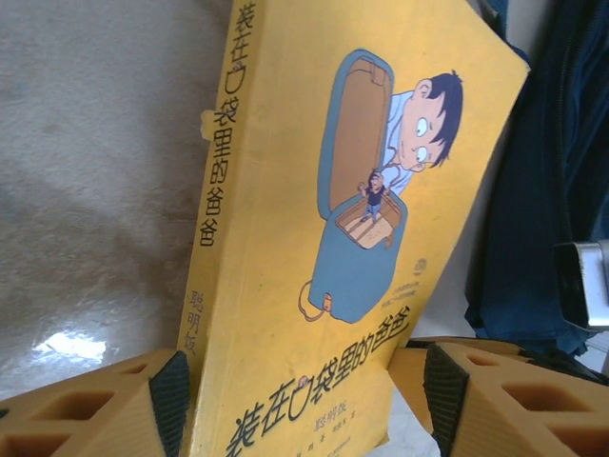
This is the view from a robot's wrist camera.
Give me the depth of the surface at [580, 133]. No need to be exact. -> About 0.23 meters.
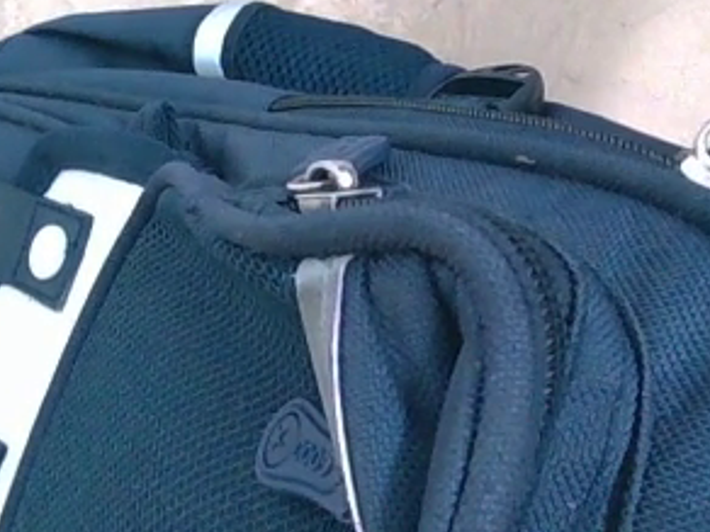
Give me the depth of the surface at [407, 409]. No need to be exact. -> About 0.10 meters.
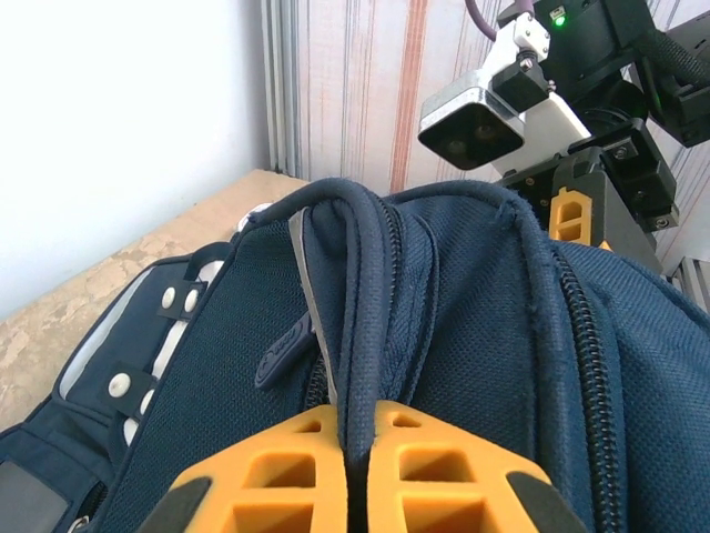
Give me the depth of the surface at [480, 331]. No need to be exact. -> About 0.11 meters.
